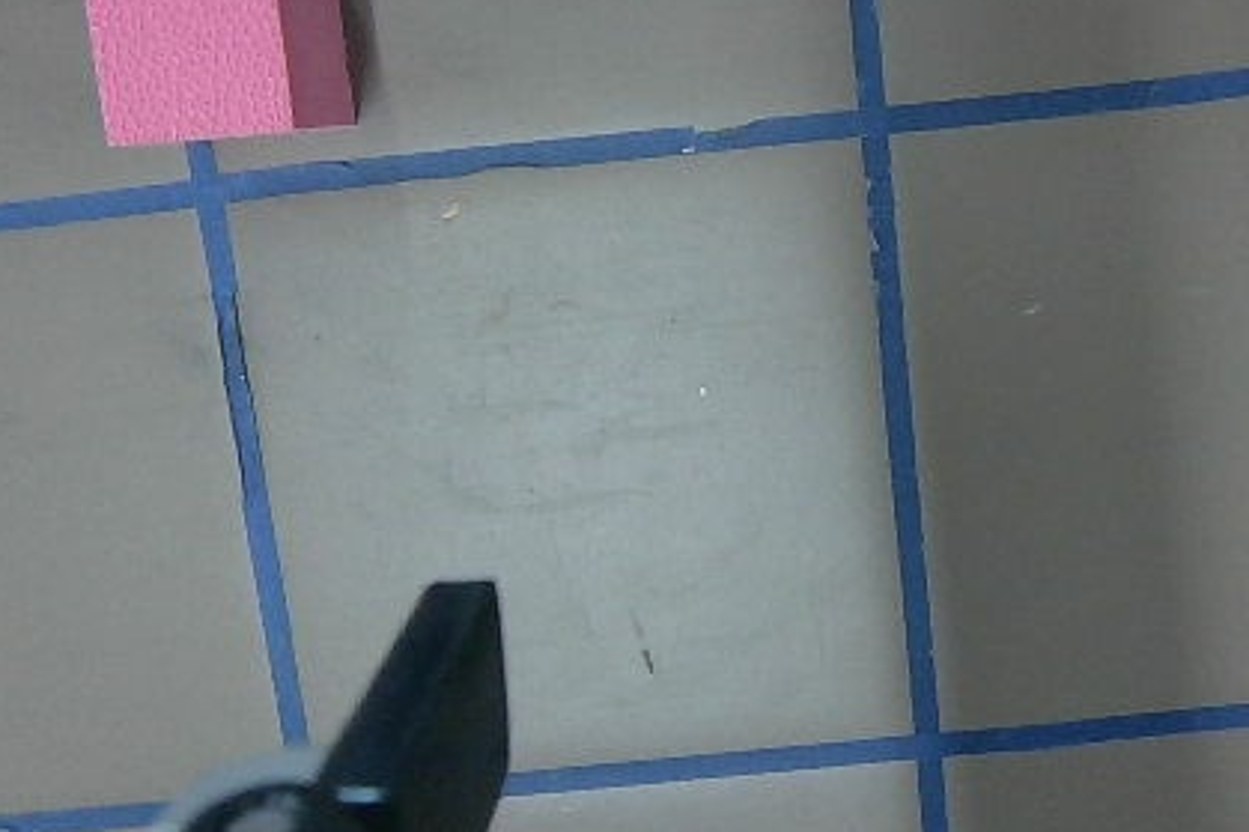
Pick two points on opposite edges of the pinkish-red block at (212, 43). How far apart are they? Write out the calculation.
Physical span: about 7.9 cm
Edges: (92, 56), (344, 29)
Span in the image = sqrt((344 - 92)^2 + (56 - 29)^2) = 253 px
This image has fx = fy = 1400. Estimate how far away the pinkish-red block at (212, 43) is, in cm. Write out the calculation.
Depth = focal length * physical span / span in the image = 1400 * 7.9 / 253 = 43.7 cm
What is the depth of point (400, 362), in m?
0.51
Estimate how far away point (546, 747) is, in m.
0.53
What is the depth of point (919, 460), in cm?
51.4
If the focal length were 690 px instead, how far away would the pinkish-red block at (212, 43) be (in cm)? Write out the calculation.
Depth = focal length * physical span / span in the image = 690 * 7.9 / 253 = 21.5 cm
